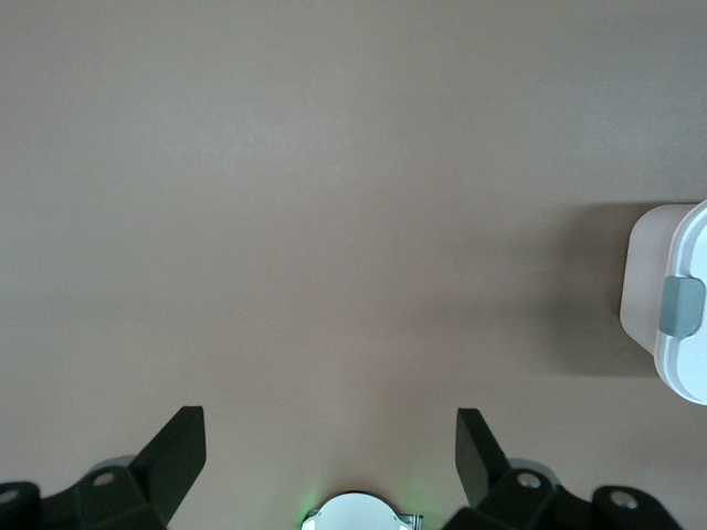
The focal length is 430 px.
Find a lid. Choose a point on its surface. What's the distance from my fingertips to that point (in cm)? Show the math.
Where the fingertips would meet: pixel (330, 431), depth ≈ 16.4 cm
Lid: pixel (681, 341), depth ≈ 46.7 cm
Forward = object depth − fingertip depth = 46.7 − 16.4 = 30.3 cm
Right of the fingertips ≈ 36.7 cm
Down from the fingertips ≈ 1.7 cm
Total distance = √(forward² + right² + down²) = √(30.3² + 36.7² + 1.7²) = 47.6 cm
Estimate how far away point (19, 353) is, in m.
0.705
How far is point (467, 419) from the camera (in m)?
0.140
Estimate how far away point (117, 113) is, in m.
0.612
